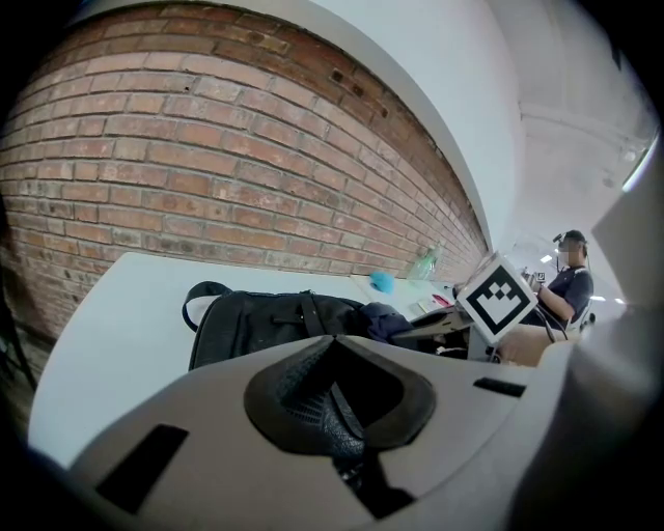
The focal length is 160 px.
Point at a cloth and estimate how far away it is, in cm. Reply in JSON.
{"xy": [386, 322], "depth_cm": 23.2}
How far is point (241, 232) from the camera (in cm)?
40.4
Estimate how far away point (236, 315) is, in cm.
17.3
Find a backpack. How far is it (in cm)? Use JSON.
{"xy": [241, 324], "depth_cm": 16.7}
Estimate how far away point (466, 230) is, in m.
1.120
